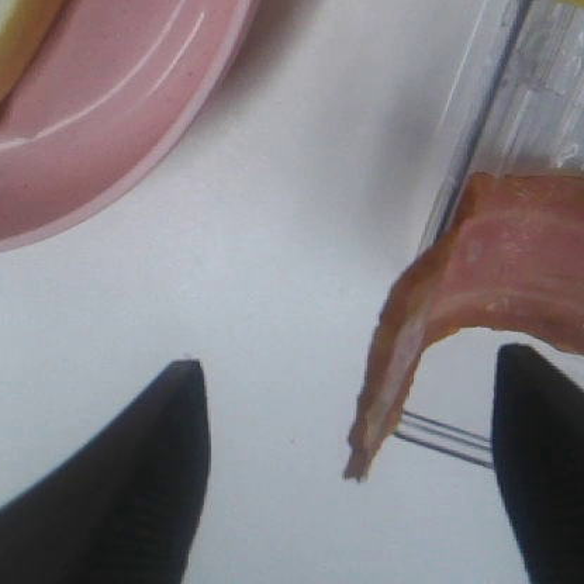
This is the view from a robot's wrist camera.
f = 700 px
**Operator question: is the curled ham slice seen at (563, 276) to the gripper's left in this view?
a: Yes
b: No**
b: No

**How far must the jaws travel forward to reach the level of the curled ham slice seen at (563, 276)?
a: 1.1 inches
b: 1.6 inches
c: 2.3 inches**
c: 2.3 inches

